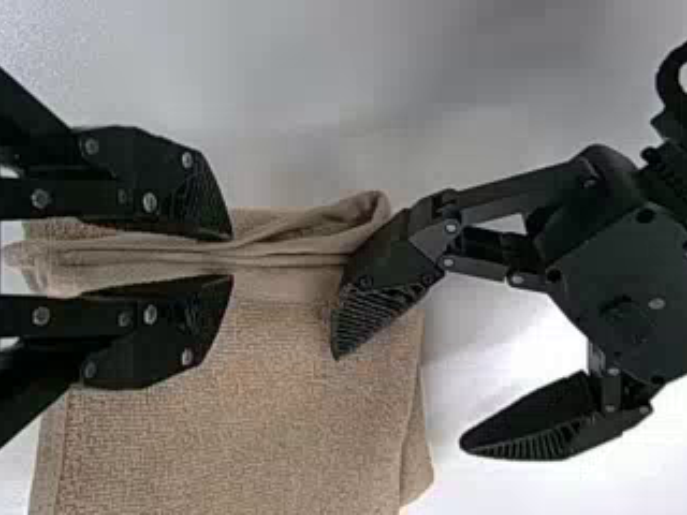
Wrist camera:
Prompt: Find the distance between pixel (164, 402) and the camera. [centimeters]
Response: Pixel (164, 402) sits about 23.6 cm away.

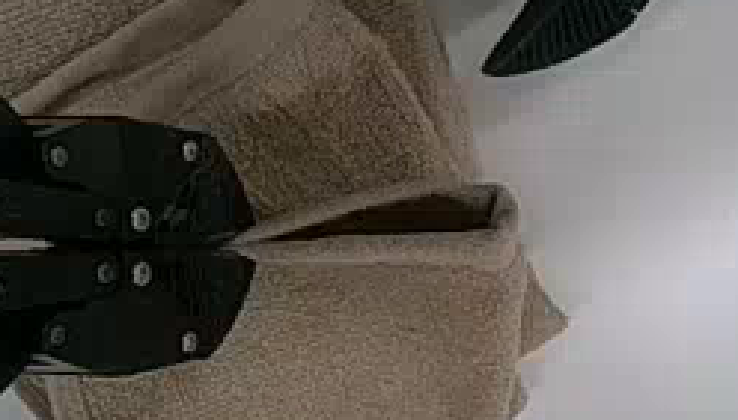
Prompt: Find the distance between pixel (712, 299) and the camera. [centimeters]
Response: Pixel (712, 299) sits about 30.6 cm away.

